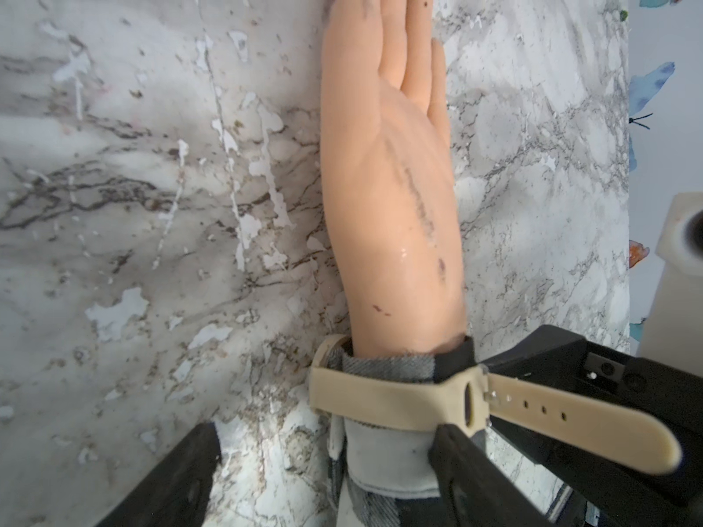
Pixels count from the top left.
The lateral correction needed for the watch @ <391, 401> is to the right.
